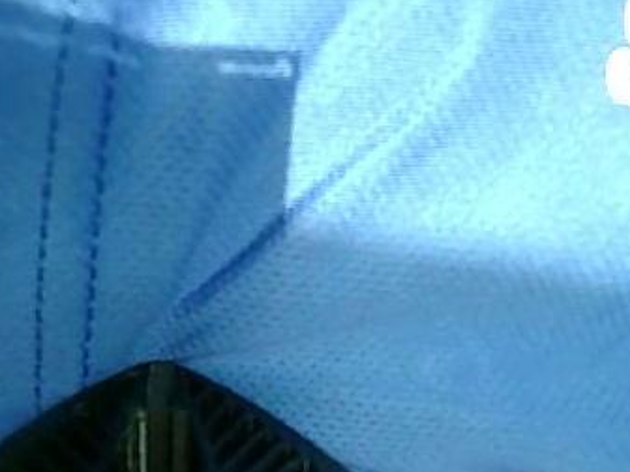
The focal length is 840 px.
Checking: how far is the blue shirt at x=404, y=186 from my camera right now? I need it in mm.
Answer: around 126 mm
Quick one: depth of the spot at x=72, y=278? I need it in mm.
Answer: around 117 mm
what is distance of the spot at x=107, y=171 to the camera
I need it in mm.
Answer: around 114 mm
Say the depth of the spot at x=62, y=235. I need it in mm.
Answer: around 115 mm
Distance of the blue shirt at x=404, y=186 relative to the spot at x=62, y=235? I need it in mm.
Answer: around 50 mm
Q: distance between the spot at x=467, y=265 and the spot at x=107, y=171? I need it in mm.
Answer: around 56 mm
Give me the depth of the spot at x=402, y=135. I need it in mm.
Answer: around 124 mm
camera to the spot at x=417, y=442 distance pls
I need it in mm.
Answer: around 139 mm
